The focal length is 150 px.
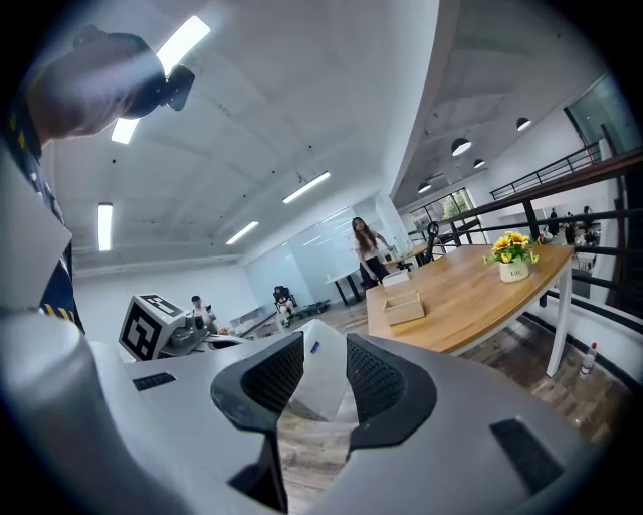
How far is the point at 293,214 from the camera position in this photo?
431.7cm

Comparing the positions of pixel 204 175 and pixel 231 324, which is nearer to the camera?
pixel 204 175

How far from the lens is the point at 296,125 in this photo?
230.9 cm

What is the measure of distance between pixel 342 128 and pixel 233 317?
5.679 metres

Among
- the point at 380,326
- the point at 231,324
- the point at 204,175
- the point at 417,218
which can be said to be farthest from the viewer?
the point at 417,218

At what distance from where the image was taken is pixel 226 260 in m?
4.452

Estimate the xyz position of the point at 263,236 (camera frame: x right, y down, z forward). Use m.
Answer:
(-1.893, -0.666, 4.629)

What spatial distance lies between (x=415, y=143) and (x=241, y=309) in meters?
5.713

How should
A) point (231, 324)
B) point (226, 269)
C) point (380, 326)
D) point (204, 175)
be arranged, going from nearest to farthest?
point (380, 326)
point (204, 175)
point (231, 324)
point (226, 269)

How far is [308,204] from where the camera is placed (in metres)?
4.176

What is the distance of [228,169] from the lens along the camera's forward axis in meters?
2.568

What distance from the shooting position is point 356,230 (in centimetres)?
212.0

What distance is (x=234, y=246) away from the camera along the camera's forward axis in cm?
469.3

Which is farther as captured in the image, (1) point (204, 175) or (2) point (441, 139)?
(2) point (441, 139)

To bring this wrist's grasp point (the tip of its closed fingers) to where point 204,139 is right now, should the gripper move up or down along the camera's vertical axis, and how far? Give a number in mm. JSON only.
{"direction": "up", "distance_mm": 1989}

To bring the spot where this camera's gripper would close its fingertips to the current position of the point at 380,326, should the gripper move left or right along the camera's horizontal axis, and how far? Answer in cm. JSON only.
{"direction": "right", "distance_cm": 26.9}

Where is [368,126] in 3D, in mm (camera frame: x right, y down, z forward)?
(924, -2699, 2474)

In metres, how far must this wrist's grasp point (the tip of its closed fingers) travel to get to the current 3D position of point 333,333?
0.069

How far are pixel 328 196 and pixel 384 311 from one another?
393.5 cm

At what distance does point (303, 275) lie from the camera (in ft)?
14.286

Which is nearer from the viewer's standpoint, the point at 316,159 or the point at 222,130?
the point at 222,130

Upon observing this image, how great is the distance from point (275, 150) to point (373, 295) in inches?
129.01

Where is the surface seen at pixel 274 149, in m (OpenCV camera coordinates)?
(-0.998, -2.239, 2.670)

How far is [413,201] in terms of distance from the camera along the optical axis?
17.661 feet

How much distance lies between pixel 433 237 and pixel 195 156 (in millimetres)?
3825

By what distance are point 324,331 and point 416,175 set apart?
6.818 meters

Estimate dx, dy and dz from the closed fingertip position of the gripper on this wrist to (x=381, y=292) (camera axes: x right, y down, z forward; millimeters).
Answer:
(442, 205, 975)
